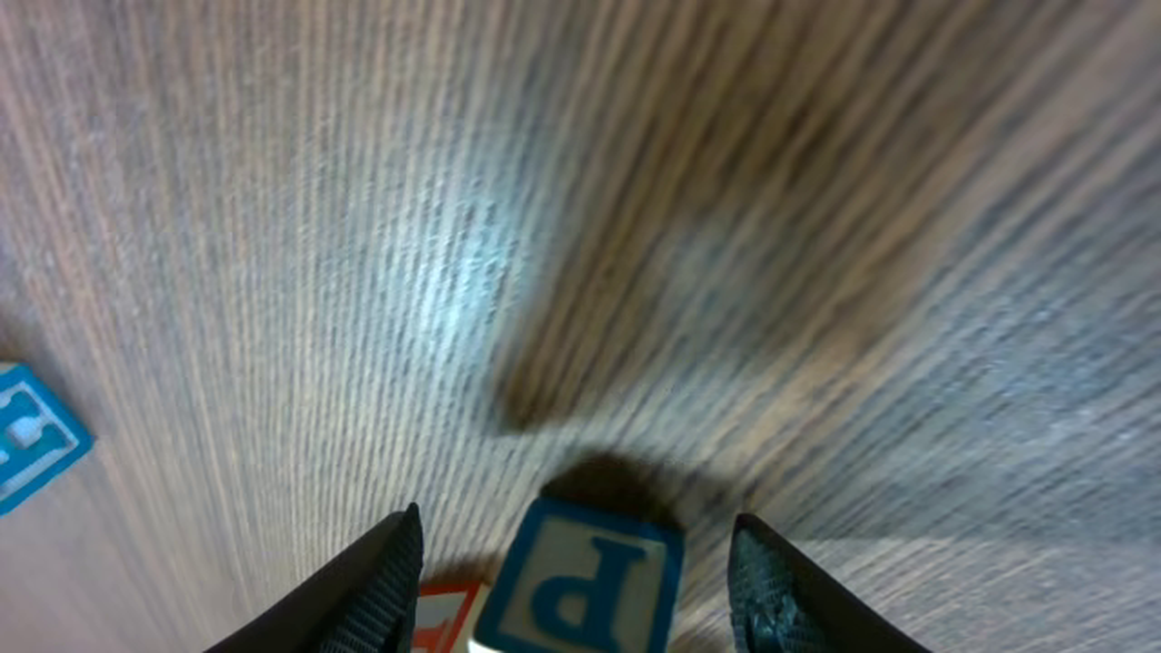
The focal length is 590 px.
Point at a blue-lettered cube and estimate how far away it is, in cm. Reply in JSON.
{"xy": [583, 597], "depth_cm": 9.6}
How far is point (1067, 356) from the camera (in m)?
0.066
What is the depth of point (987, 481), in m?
0.078
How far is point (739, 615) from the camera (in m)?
0.088
